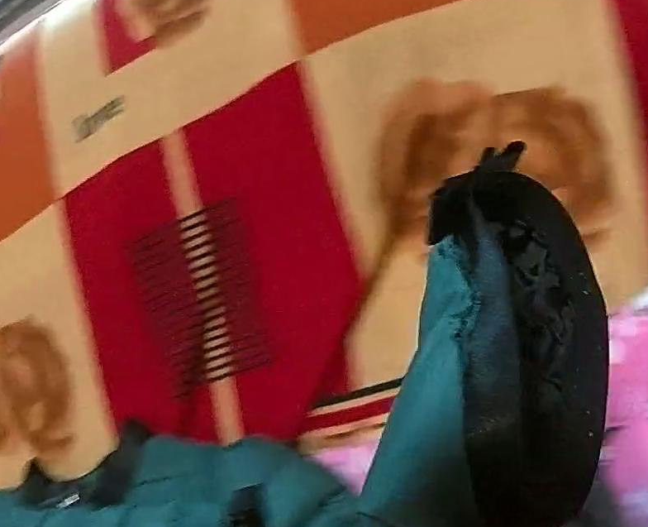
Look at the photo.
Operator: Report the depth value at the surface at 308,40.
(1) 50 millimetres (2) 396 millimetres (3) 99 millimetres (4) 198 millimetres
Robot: (2) 396 millimetres
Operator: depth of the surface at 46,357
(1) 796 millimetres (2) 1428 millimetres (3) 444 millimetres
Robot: (3) 444 millimetres
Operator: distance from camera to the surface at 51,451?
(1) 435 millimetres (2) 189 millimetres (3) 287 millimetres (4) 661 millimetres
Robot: (1) 435 millimetres
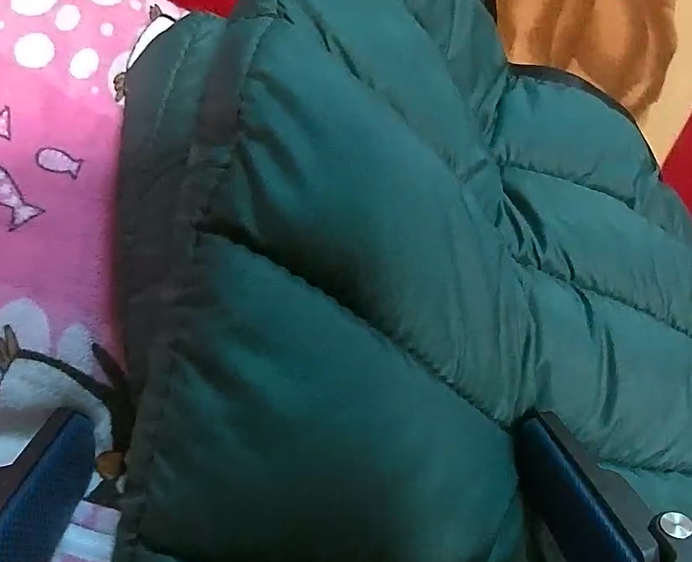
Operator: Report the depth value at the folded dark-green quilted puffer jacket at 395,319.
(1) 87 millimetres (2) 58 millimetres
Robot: (1) 87 millimetres
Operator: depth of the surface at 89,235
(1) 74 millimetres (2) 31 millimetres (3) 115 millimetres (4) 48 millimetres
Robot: (3) 115 millimetres
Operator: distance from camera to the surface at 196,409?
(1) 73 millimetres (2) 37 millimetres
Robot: (1) 73 millimetres
